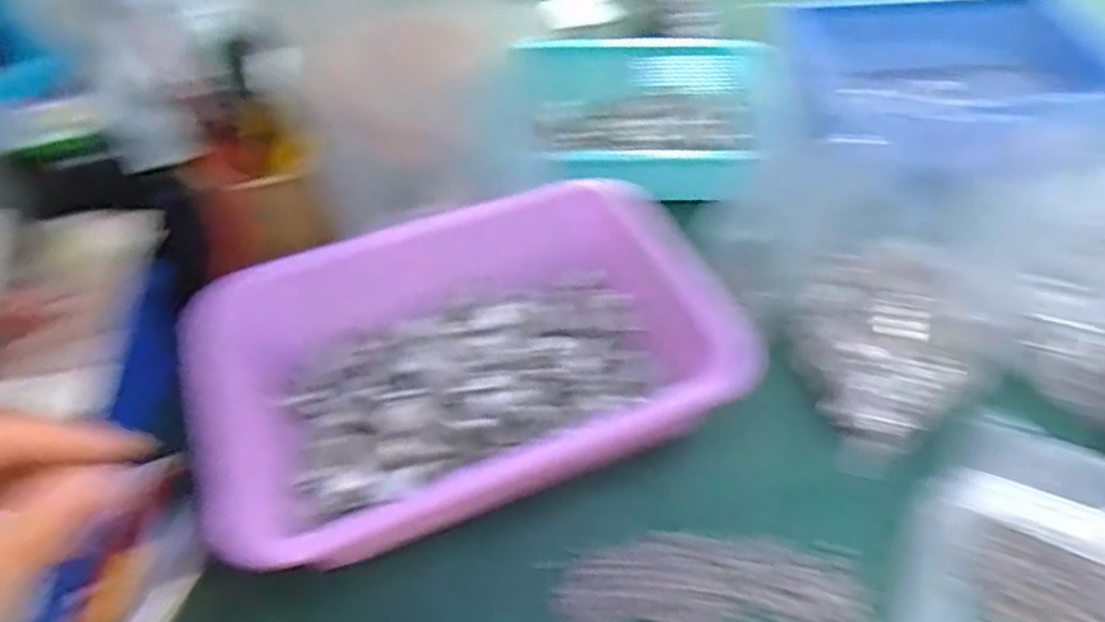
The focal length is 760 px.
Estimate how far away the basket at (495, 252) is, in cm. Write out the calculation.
Edges: (194, 485), (751, 318)
Physical span: about 38.7 cm
Span in the image = sqrt((751 - 194)^2 + (485 - 318)^2) = 581 px
Distance from the camera = focal length * physical span / span in the image = 760 * 38.7 / 581 = 50.6 cm
